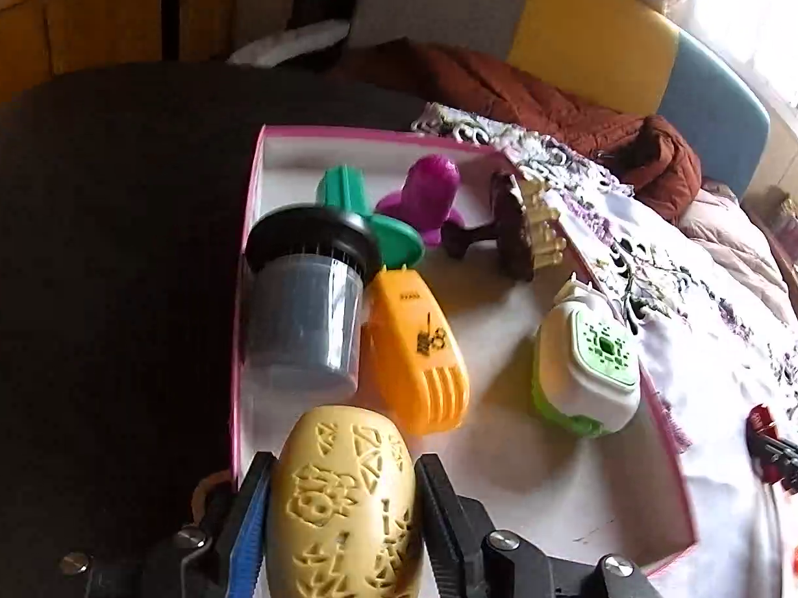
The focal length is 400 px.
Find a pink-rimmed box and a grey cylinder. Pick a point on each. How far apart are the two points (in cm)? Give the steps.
Pink-rimmed box: at (583, 500), depth ≈ 15.0 cm
Grey cylinder: at (306, 298), depth ≈ 13.9 cm
Offset across the image ≈ 14.9 cm
Depth offset = 15.0 - 13.9 = 1.1 cm
Straight-line distance = √(offset across the image² + depth offset²) = √(14.9² + 1.1²) = 14.9 cm
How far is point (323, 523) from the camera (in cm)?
8.9
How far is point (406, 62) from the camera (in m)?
0.598
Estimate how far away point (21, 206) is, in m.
0.217
